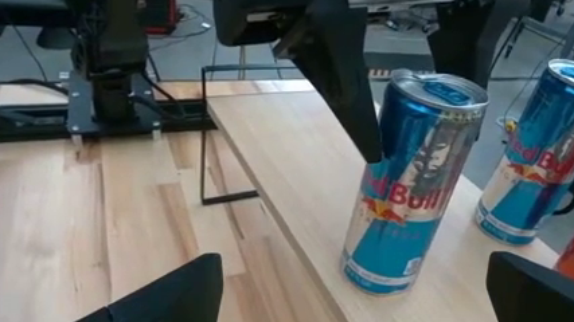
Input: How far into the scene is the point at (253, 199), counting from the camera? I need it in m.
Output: 0.582 m
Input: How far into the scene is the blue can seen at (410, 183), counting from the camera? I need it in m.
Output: 0.227 m
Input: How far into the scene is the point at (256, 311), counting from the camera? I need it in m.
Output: 0.428 m
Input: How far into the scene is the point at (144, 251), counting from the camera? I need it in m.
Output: 0.481 m
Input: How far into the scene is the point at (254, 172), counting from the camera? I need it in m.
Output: 0.377 m
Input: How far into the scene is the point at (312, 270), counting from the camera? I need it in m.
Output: 0.293 m
